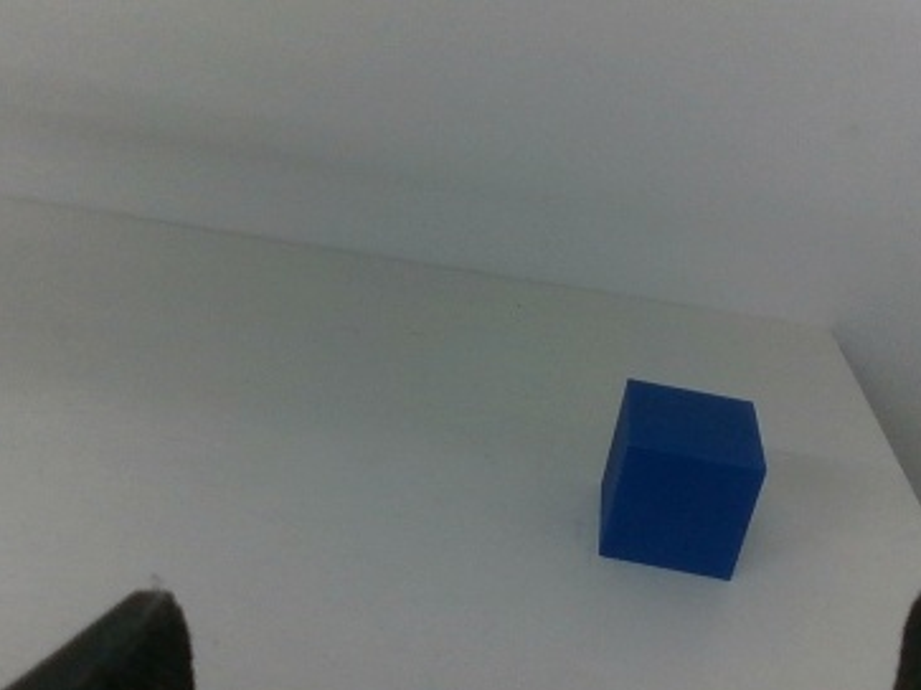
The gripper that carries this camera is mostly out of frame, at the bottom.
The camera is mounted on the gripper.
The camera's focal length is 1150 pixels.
Give the distance from the end effector fingertips to the blue cube at (683, 473). 11.2 inches.
